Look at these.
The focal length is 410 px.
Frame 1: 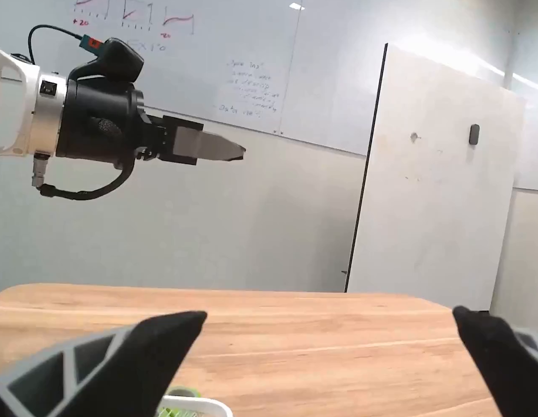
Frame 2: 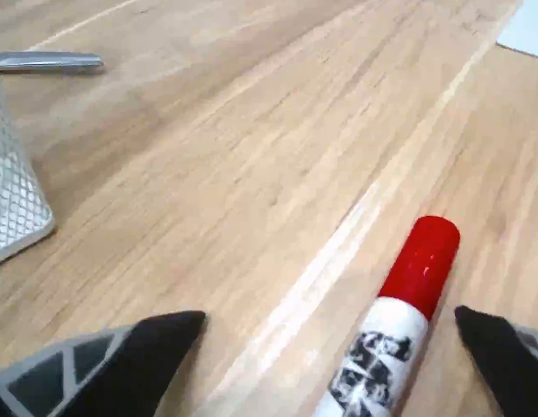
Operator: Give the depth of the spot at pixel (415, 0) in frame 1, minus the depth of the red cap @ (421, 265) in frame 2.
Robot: 7.5 feet
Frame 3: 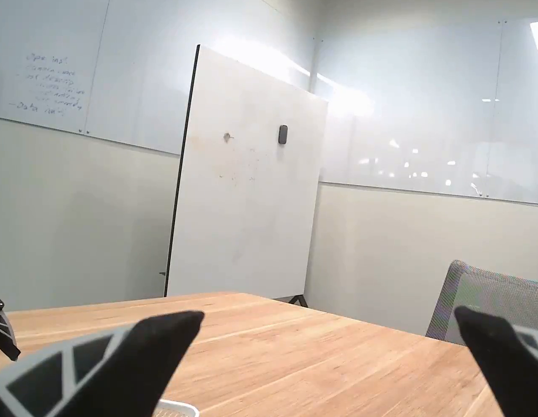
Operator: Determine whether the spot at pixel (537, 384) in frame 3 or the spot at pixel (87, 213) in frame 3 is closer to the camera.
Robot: the spot at pixel (537, 384) in frame 3
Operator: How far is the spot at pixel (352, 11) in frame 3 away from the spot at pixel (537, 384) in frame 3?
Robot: roughly 11.8 feet
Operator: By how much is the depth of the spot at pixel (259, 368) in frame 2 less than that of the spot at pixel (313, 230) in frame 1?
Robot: 7.3 feet
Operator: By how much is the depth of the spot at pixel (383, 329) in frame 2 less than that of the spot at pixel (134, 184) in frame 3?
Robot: 7.3 feet
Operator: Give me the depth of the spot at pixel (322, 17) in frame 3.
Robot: roughly 11.2 feet
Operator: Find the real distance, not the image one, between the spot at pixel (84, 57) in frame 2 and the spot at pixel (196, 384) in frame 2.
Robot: roughly 0.7 feet
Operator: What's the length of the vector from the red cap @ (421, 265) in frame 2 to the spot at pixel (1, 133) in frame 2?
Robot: roughly 0.4 feet
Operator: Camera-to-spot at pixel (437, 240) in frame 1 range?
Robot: roughly 7.8 feet
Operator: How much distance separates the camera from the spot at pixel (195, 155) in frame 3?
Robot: roughly 7.5 feet
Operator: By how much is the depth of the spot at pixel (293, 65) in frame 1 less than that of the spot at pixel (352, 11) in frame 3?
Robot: 3.4 feet
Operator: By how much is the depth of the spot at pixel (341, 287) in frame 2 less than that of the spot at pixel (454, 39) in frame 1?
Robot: 8.0 feet
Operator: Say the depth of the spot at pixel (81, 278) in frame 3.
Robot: roughly 7.1 feet
